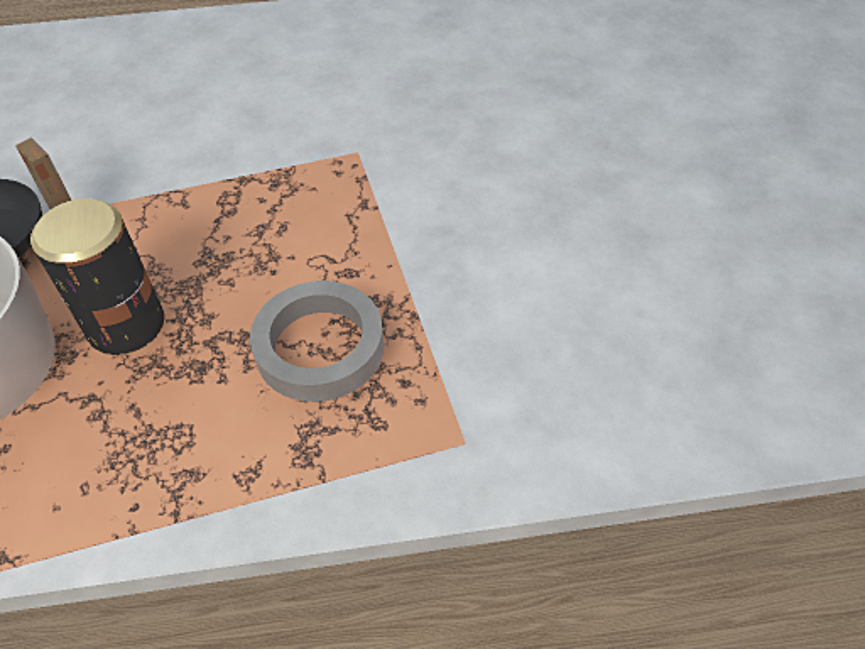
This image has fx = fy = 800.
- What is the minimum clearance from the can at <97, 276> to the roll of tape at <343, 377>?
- 8.4cm.
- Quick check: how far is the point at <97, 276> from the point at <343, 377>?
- 19.8cm.
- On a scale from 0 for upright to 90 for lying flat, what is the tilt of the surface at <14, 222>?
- 90°.
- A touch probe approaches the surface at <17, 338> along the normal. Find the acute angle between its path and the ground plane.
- 3°.
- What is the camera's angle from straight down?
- 38°.
